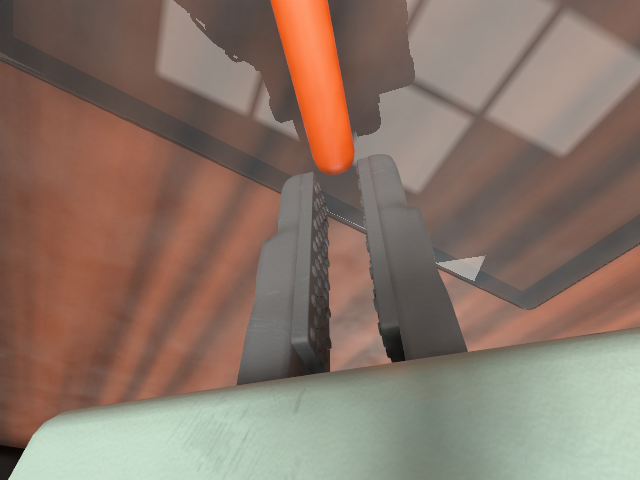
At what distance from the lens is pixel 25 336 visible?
236 millimetres

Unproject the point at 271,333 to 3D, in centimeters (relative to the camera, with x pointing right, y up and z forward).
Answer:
(-0.9, -1.8, 6.9)

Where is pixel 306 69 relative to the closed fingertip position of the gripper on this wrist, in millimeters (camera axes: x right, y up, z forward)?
(-10, 11, -42)

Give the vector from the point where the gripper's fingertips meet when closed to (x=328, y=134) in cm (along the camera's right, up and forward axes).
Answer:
(-0.5, -0.2, -3.1)

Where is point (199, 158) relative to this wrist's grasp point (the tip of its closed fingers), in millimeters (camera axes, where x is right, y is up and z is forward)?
(-56, 2, 17)

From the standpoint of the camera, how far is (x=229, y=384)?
279 millimetres

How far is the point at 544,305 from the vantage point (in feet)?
0.693

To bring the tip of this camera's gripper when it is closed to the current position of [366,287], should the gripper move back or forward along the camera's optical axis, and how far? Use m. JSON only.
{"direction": "forward", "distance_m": 0.070}

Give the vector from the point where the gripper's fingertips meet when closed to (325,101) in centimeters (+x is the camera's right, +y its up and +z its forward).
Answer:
(-0.5, 0.5, -3.7)

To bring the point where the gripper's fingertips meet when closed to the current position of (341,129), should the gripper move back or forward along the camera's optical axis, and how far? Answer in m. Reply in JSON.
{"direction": "back", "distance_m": 0.030}

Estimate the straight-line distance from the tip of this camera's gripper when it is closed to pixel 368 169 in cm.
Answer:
3.1

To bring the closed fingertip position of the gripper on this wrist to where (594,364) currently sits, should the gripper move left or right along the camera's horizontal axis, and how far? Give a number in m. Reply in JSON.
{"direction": "right", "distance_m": 0.020}

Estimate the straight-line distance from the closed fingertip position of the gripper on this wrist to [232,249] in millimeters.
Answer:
81

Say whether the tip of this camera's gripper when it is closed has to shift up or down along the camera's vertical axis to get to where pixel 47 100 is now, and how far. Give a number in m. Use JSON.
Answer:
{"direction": "up", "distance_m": 0.019}

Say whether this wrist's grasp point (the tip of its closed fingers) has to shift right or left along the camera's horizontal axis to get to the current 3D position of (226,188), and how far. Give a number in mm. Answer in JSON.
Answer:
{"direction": "left", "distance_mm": 48}

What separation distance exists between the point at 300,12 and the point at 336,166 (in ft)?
0.132

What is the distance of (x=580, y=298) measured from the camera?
8.14 inches

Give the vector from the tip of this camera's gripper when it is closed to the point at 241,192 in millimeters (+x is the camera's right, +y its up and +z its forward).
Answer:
(-41, -11, 28)
